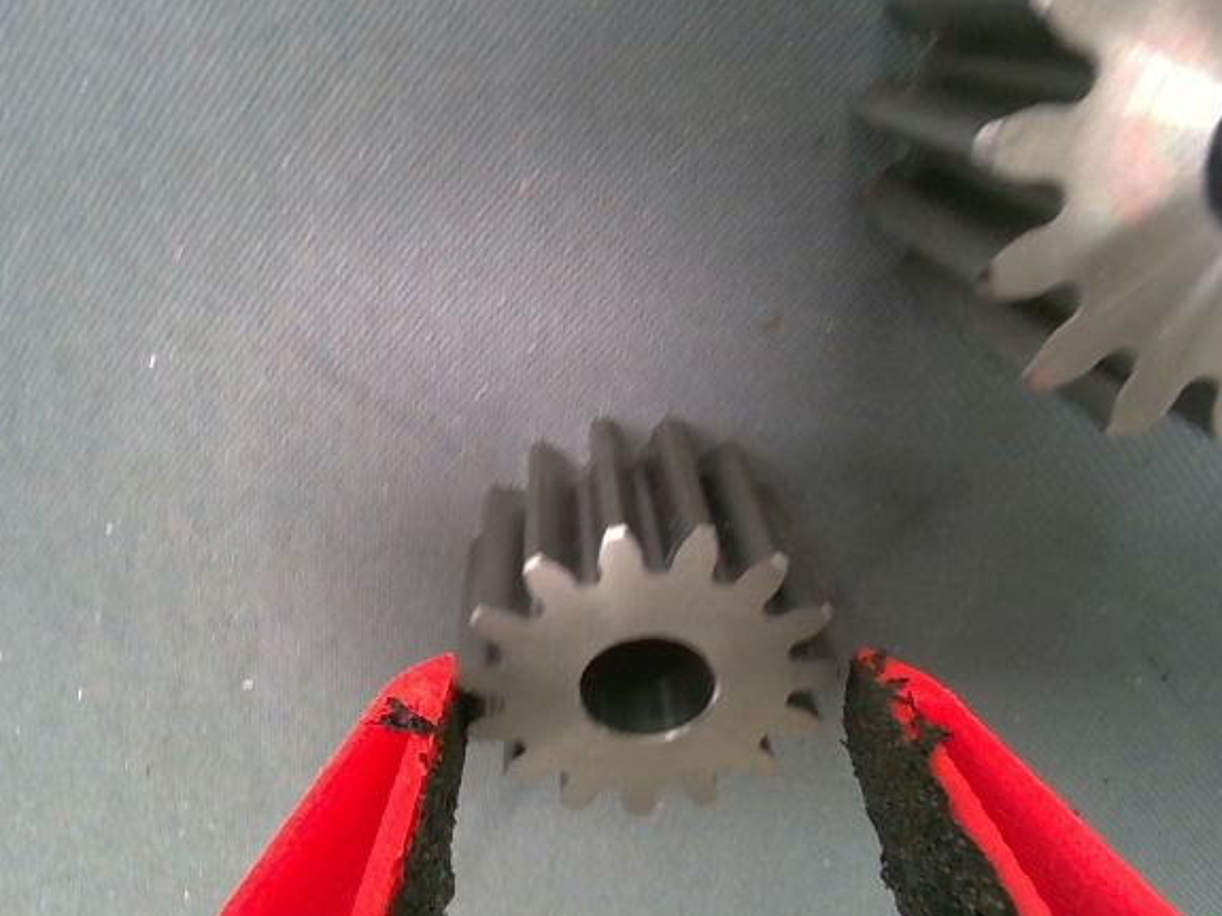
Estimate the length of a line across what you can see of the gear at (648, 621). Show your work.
True size ≈ 4.2 cm
Edges: (648, 447), (648, 810)
Apparent size = 810 - 447 = 363 px
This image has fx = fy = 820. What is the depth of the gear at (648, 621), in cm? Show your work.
Depth = focal length × true size / apparent size = 820 × 4.2 / 363 = 9.5 cm
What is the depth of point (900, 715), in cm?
8.0
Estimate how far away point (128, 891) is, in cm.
14.0
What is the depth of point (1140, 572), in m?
0.114
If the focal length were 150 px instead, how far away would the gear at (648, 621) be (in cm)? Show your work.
Depth = focal length × true size / apparent size = 150 × 4.2 / 363 = 1.7 cm
